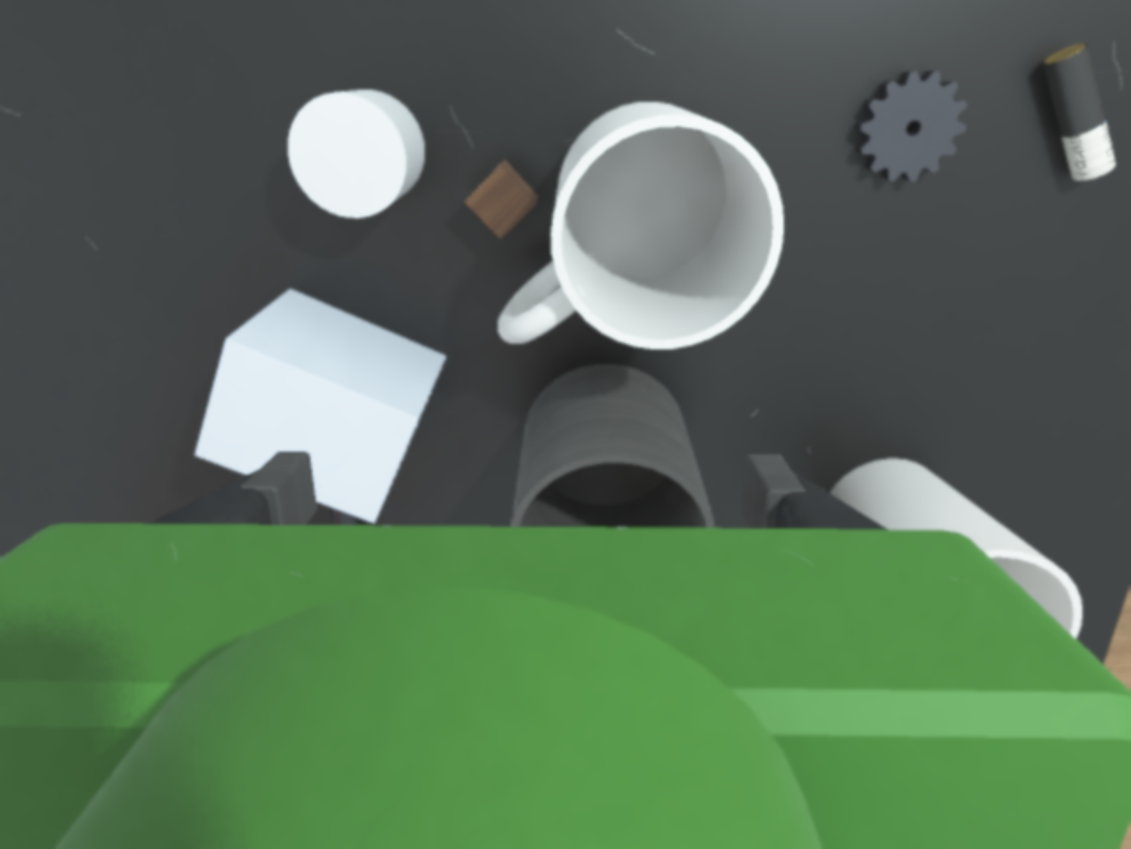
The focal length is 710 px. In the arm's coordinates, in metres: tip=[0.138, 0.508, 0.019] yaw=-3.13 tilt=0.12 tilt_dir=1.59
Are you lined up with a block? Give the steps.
Block: pixel (502, 198)
Going straight down, the gripper lands at: (546, 320)
Gap right in the picture ~ -0.020 m
Gap up in the picture ~ 0.033 m
Picture right, in the arm's axes = (cos(yaw), sin(yaw)) = (cos(-3.13), sin(-3.13)) = (-1.000, -0.012)
Picture up, in the arm's axes = (-sin(yaw), cos(yaw)) = (0.012, -1.000)
Move = gap right * picture right + gap up * picture up = -0.020 * (-1.000, -0.012) + 0.033 * (0.012, -1.000) = (0.020, -0.033) m
New position = tip + move = (0.138, 0.508) + (0.020, -0.033) = (0.158, 0.475) m
Distance to move = sqrt(0.020**2 + (-0.033)**2) = 0.039 m
Lined up (within 0.02 m)? 0.039 >= 0.02, so no
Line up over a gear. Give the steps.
Gear: pixel (926, 126)
Going straight down, the gripper lands at: (546, 320)
Gap right in the picture ~ 0.151 m
Gap up in the picture ~ 0.060 m
Picture right, in the arm's axes = (cos(yaw), sin(yaw)) = (cos(-3.13), sin(-3.13)) = (-1.000, -0.012)
Picture up, in the arm's axes = (-sin(yaw), cos(yaw)) = (0.012, -1.000)
Move = gap right * picture right + gap up * picture up = 0.151 * (-1.000, -0.012) + 0.060 * (0.012, -1.000) = (-0.150, -0.062) m
New position = tip + move = (0.138, 0.508) + (-0.150, -0.062) = (-0.012, 0.446) m
Distance to move = sqrt((-0.150)**2 + (-0.062)**2) = 0.162 m
Already lined up (within 0.02 m)? 0.162 >= 0.02, so no
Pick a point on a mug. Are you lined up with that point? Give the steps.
Mug: pixel (654, 232)
Going straight down, the gripper lands at: (546, 320)
Gap right in the picture ~ 0.045 m
Gap up in the picture ~ 0.016 m
Picture right, in the arm's axes = (cos(yaw), sin(yaw)) = (cos(-3.13), sin(-3.13)) = (-1.000, -0.012)
Picture up, in the arm's axes = (-sin(yaw), cos(yaw)) = (0.012, -1.000)
Move = gap right * picture right + gap up * picture up = 0.045 * (-1.000, -0.012) + 0.016 * (0.012, -1.000) = (-0.045, -0.017) m
New position = tip + move = (0.138, 0.508) + (-0.045, -0.017) = (0.093, 0.491) m
Distance to move = sqrt((-0.045)**2 + (-0.017)**2) = 0.048 m
Lined up (within 0.02 m)? 0.048 >= 0.02, so no
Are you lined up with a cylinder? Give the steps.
Cylinder: pixel (356, 151)
Going straight down, the gripper lands at: (546, 320)
Gap right in the picture ~ -0.071 m
Gap up in the picture ~ 0.053 m
Picture right, in the arm's axes = (cos(yaw), sin(yaw)) = (cos(-3.13), sin(-3.13)) = (-1.000, -0.012)
Picture up, in the arm's axes = (-sin(yaw), cos(yaw)) = (0.012, -1.000)
Move = gap right * picture right + gap up * picture up = -0.071 * (-1.000, -0.012) + 0.053 * (0.012, -1.000) = (0.072, -0.052) m
New position = tip + move = (0.138, 0.508) + (0.072, -0.052) = (0.210, 0.456) m
Distance to move = sqrt(0.072**2 + (-0.052)**2) = 0.089 m
Lined up (within 0.02 m)? 0.089 >= 0.02, so no
